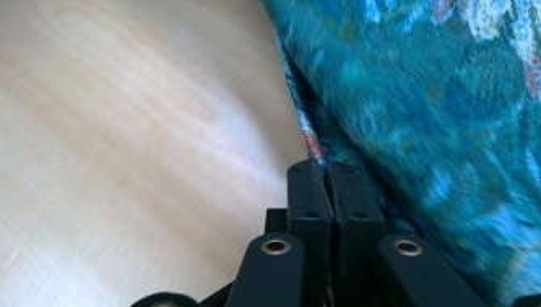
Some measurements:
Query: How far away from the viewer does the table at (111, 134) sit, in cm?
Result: Around 14.2 cm.
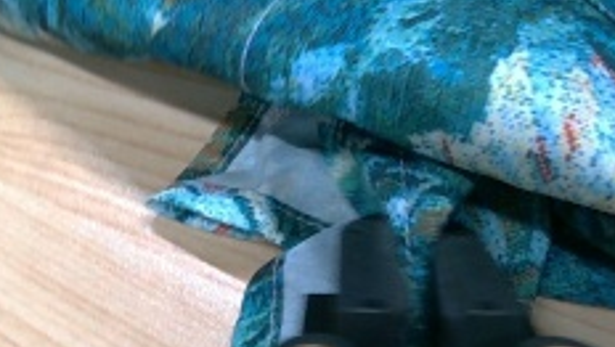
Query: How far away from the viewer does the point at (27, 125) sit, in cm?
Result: Around 14.0 cm.
